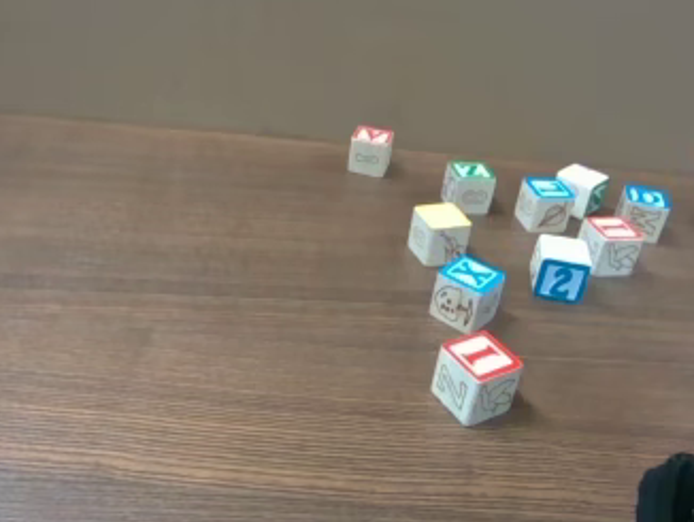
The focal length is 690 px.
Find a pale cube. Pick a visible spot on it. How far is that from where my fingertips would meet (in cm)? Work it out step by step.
Where the fingertips would meet: at (317, 492), depth ≈ 9.5 cm
Pale cube: at (477, 373), depth ≈ 32.4 cm
Forward = object depth − fingertip depth = 32.4 − 9.5 = 22.9 cm
Right of the fingertips ≈ 7.3 cm
Down from the fingertips ≈ 2.5 cm
Straight-line distance = √(forward² + right² + down²) = √(22.9² + 7.3² + 2.5²) = 24.2 cm
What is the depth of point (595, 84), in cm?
59.2
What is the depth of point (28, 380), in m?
0.336
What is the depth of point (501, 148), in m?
0.624
